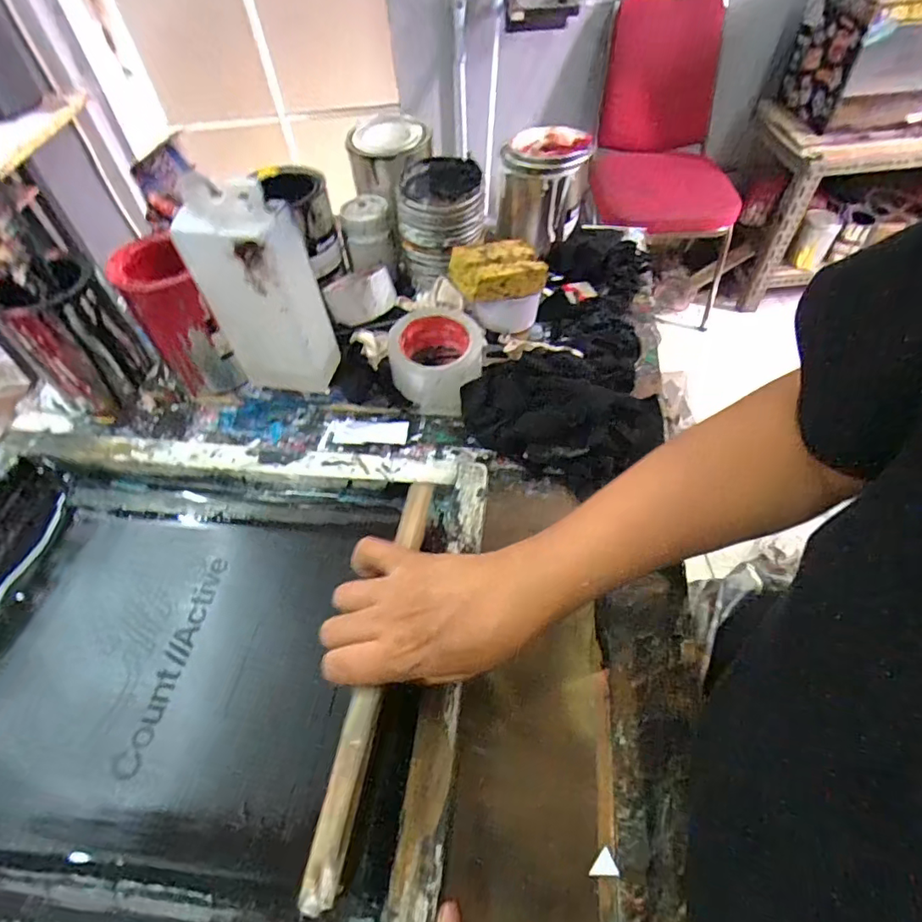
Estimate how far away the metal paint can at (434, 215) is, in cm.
66.4
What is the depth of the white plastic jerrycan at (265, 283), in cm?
54.8
